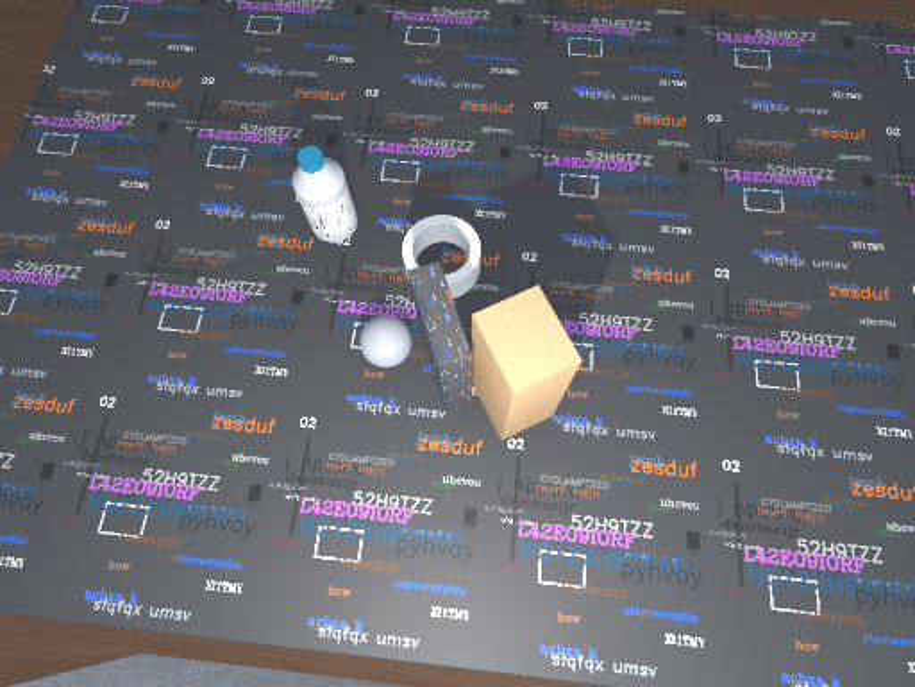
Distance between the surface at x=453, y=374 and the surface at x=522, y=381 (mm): 113mm
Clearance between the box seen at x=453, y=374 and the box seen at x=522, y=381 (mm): 8mm
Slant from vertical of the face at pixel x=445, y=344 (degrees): 90°
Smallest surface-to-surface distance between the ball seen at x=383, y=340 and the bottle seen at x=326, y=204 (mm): 146mm
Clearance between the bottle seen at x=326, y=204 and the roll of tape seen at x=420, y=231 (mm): 86mm
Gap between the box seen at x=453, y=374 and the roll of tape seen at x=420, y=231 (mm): 35mm
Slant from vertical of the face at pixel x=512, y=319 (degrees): 90°
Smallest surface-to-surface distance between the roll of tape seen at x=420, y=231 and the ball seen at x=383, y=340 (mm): 57mm
